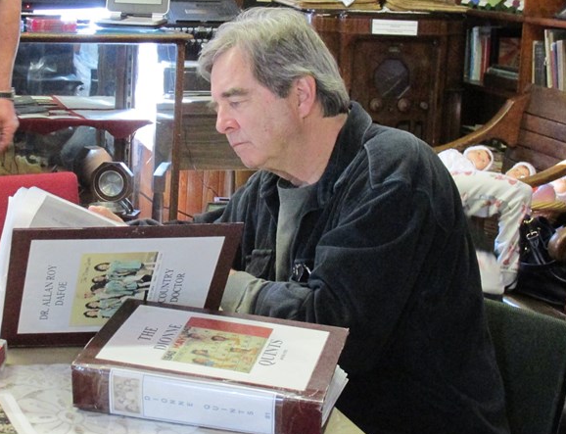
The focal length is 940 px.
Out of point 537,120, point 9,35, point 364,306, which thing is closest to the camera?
point 364,306

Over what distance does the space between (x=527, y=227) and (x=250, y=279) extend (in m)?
1.61

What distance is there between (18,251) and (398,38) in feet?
9.47

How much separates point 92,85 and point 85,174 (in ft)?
1.05

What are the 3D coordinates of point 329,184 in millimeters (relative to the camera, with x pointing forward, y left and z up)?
(1648, -81, 56)

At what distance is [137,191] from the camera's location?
3.39 meters

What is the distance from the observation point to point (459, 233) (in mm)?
1592

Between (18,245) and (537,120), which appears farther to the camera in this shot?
(537,120)

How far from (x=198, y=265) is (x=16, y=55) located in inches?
78.1

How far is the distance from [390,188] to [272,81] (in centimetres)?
28

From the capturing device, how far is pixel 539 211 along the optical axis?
3.05m

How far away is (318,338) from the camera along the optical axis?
1243 mm

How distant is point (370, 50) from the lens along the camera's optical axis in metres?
3.90

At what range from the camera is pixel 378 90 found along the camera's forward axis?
156 inches

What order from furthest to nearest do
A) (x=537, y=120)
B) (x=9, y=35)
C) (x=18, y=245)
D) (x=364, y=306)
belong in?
(x=537, y=120) → (x=9, y=35) → (x=364, y=306) → (x=18, y=245)

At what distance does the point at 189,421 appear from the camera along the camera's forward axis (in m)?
1.14

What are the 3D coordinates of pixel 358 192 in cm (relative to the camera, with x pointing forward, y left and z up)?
(157, -13, 4)

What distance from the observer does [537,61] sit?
369 cm

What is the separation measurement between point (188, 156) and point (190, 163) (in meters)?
0.03

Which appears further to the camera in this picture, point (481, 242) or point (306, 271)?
point (481, 242)

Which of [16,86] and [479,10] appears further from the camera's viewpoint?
[479,10]

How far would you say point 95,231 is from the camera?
1.26m

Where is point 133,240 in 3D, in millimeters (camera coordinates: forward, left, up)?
(1276, 202, -32)
